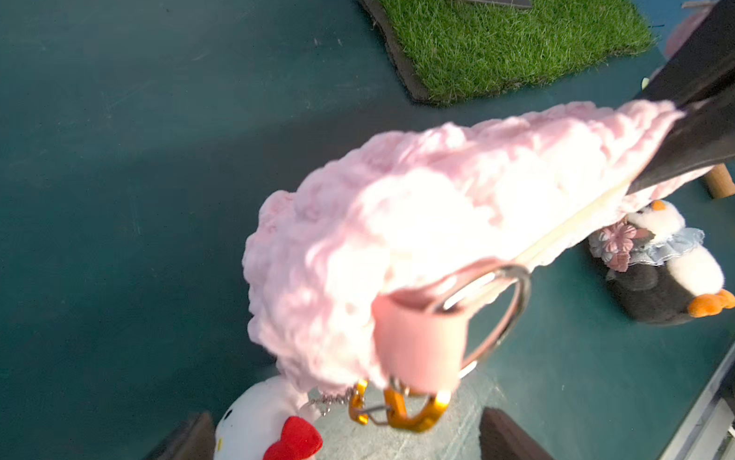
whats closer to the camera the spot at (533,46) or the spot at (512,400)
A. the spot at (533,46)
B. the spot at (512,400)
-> B
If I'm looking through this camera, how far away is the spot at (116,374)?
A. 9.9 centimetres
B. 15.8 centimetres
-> B
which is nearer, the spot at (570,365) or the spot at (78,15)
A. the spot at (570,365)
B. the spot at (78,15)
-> B
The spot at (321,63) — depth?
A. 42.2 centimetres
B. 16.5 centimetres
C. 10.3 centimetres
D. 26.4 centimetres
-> D
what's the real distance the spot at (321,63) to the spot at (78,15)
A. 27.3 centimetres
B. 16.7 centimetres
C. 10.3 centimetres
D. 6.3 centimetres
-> B
